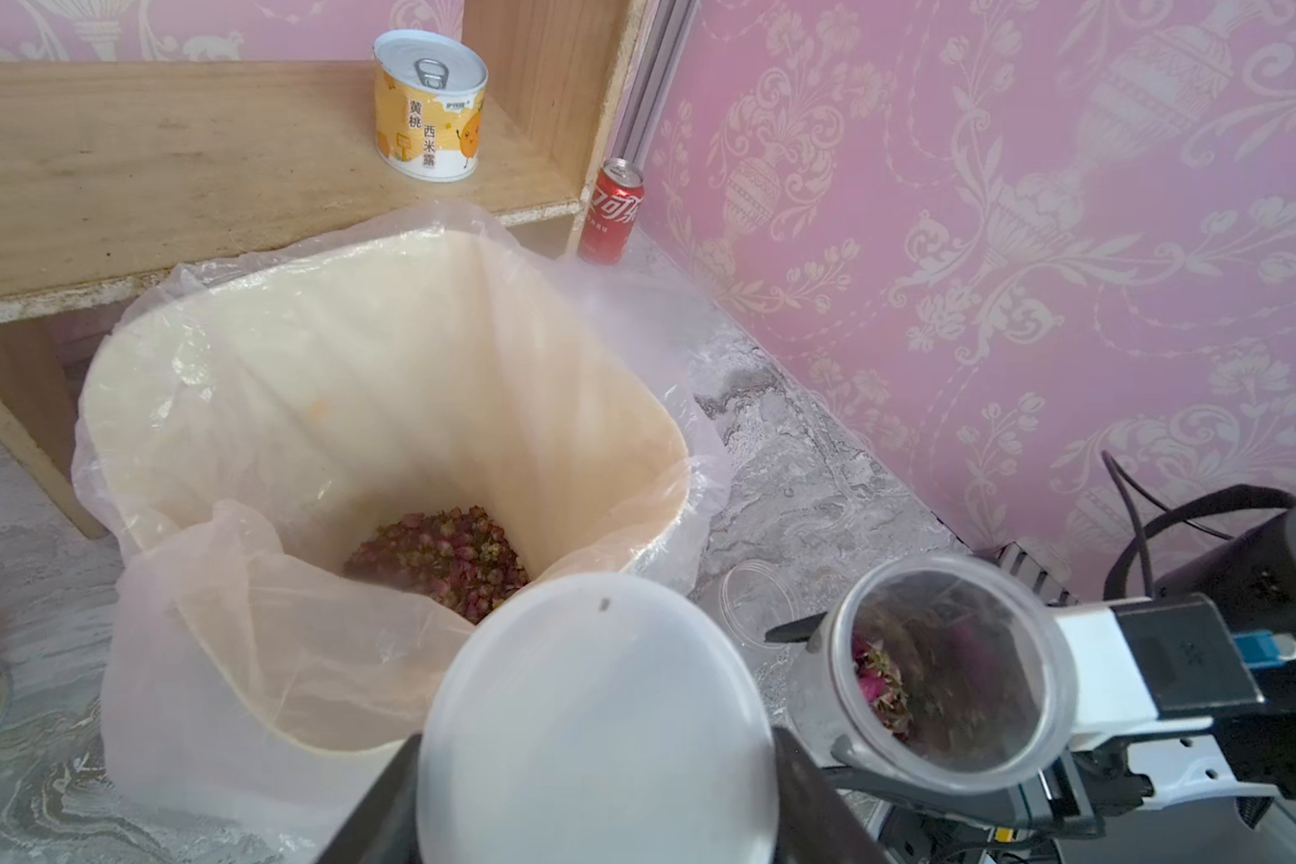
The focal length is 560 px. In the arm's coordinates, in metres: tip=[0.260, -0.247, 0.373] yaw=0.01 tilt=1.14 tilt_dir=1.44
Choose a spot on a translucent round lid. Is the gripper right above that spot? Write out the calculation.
Translucent round lid: pixel (596, 760)
Spot straight below the gripper: (602, 755)
Offset right in the picture ≈ -0.005 m
Offset up in the picture ≈ -0.003 m
Picture right, in the arm's axes = (cos(yaw), sin(yaw)) = (cos(0.01), sin(0.01)) = (1.000, 0.010)
Picture up, in the arm's axes = (-sin(yaw), cos(yaw)) = (-0.010, 1.000)
Move = offset right × picture right + offset up × picture up = -0.005 × (1.000, 0.010) + (-0.003) × (-0.010, 1.000) = (-0.005, -0.003) m
New position = tip + move = (0.260, -0.247) + (-0.005, -0.003) = (0.255, -0.250) m
Length of the move = √((-0.005)² + (-0.003)²) = 0.006 m
Lined up (within 0.02 m)? 0.006 < 0.02, so yes
